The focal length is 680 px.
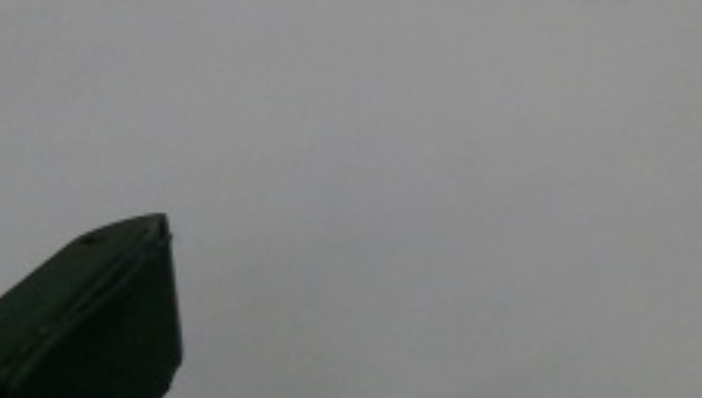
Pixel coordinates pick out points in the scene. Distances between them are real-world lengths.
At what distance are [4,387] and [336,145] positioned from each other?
0.613 feet

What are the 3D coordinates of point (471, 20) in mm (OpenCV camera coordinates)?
(56, -82, 310)

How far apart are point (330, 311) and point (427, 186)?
2.41 inches

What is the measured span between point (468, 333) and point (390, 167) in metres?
0.071

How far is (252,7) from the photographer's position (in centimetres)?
30.8

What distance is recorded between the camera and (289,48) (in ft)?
0.941

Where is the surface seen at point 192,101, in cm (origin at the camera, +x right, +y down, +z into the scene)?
(-5.8, -3.6, 25.8)

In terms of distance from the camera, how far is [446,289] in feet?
0.652

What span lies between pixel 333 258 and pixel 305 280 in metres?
0.012

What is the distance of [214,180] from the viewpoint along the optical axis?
8.99 inches

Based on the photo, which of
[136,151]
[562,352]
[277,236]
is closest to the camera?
[562,352]

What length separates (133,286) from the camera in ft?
0.267

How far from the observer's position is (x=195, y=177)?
0.230 metres

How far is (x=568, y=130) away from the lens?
0.255 metres

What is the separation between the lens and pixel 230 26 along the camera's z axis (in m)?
0.296

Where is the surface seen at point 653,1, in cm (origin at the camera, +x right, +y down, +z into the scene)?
(15.4, -10.1, 33.4)

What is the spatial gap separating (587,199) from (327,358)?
0.108m

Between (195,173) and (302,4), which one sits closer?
(195,173)

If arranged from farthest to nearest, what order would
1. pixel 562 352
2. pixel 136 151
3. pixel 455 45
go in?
pixel 455 45 → pixel 136 151 → pixel 562 352

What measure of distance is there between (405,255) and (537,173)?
0.206 ft

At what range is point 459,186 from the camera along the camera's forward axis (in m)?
0.231

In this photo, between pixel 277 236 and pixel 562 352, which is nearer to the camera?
pixel 562 352

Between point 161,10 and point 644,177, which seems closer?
point 644,177
